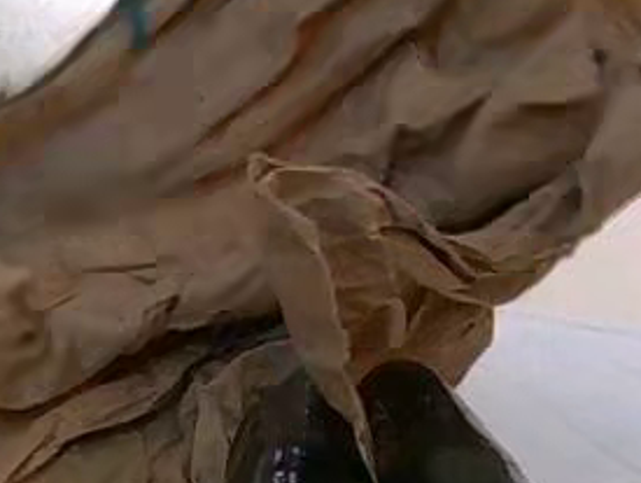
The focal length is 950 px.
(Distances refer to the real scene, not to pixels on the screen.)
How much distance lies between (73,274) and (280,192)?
0.135 ft

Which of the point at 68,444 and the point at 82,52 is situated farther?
the point at 82,52

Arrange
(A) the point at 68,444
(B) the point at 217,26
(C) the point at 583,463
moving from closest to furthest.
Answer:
(A) the point at 68,444 < (B) the point at 217,26 < (C) the point at 583,463

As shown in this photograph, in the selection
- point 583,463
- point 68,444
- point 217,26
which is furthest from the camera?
point 583,463

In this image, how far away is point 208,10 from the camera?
0.153 meters

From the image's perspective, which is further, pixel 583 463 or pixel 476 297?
pixel 583 463

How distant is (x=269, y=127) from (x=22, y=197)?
0.134 ft

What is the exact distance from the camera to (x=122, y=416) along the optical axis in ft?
0.403

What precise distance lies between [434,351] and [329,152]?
0.033 meters

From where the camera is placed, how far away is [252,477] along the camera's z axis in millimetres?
69

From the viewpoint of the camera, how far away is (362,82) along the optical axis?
0.140 metres

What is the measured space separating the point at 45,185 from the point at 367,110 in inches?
2.03

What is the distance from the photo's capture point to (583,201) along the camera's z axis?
0.120 m

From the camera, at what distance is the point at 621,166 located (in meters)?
0.117

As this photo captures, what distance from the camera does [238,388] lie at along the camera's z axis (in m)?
0.113

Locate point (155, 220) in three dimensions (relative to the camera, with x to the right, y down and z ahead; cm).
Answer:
(-2.5, -0.3, 14.1)

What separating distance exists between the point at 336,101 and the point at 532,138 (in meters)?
0.032

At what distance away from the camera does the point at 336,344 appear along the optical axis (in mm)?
82

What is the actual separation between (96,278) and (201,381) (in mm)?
25

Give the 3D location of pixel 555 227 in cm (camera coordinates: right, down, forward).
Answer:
(2.9, -0.2, 12.1)

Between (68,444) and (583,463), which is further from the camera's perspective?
(583,463)

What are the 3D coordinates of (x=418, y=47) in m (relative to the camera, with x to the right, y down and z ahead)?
(0.013, -0.027, 0.136)

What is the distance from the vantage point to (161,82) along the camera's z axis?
0.151 m
